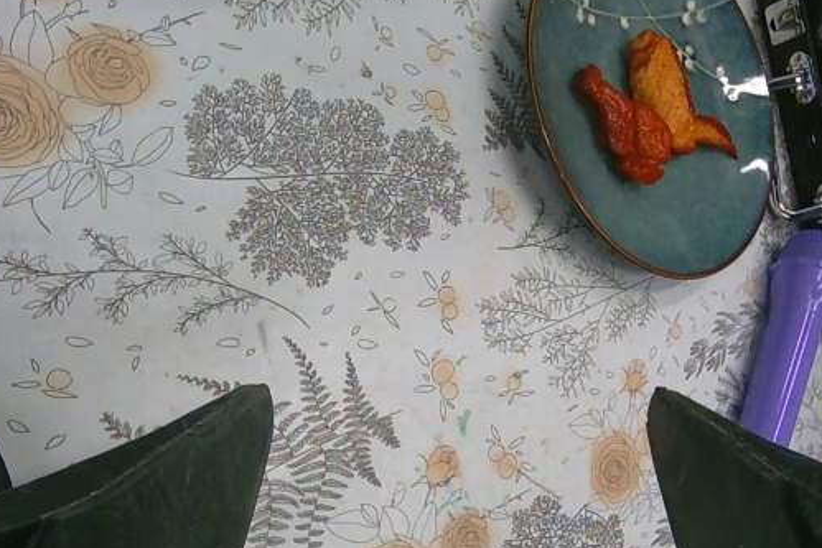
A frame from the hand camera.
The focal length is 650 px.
Does the blue plate at 686,224 need moving right or left to be centred horizontally in the frame? Answer: Left.
What lateral direction should the gripper take to retreat from the purple tube at 811,274? Answer: Left.
